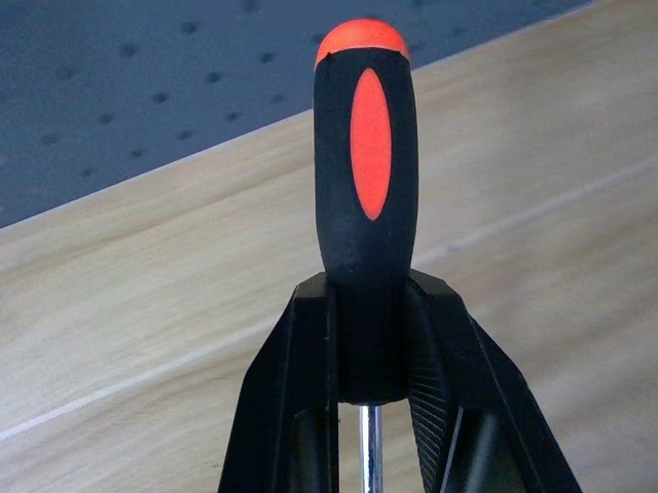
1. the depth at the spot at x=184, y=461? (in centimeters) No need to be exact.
around 15 centimeters
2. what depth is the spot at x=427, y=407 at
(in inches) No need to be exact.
around 3 inches
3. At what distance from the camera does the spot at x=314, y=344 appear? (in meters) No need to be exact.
around 0.07 meters
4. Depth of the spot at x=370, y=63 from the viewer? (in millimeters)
around 86 millimeters
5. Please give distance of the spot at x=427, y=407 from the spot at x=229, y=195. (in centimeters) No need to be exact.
around 16 centimeters
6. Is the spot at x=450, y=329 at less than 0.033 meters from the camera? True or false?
false
